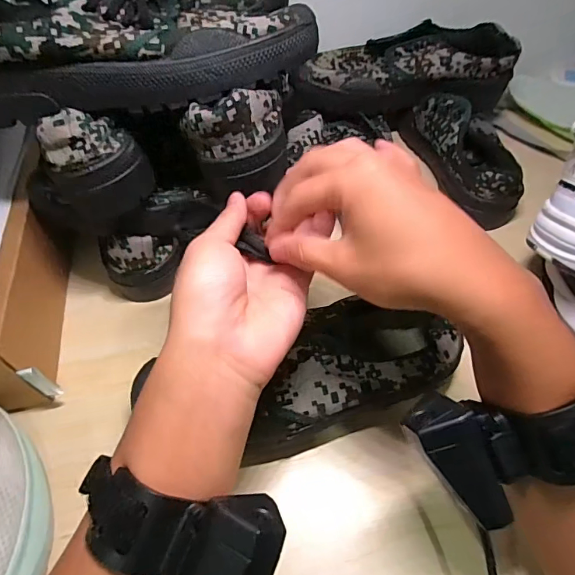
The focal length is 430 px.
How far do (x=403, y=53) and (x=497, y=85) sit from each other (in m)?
0.124

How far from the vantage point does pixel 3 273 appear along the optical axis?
341 millimetres

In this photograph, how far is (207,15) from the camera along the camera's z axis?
34.6 cm

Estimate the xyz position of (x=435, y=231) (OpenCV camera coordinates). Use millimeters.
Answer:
(70, -27, 205)

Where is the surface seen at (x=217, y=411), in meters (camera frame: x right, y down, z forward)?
(-0.035, 0.063, 0.220)

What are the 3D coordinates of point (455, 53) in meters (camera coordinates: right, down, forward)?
(0.186, -0.260, 0.482)

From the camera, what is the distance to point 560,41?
1.994 feet

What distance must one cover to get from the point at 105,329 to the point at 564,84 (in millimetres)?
686

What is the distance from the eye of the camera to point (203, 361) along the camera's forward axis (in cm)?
22.2

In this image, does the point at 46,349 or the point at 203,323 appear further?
the point at 46,349

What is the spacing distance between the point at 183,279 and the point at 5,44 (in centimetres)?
18.8

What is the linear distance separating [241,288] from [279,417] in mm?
117

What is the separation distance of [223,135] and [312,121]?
107 mm

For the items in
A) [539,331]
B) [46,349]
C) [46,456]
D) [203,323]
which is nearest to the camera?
[539,331]

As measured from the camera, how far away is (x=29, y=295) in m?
0.366

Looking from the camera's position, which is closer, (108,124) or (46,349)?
(108,124)

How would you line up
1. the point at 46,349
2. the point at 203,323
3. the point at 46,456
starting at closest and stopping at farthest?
the point at 203,323 < the point at 46,456 < the point at 46,349

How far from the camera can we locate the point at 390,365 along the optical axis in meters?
0.315

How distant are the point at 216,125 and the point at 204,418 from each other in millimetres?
198

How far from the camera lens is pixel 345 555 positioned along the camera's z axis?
29.8 cm

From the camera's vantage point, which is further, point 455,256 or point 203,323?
point 203,323

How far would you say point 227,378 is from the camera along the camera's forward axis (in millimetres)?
224

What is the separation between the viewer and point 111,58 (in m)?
0.282
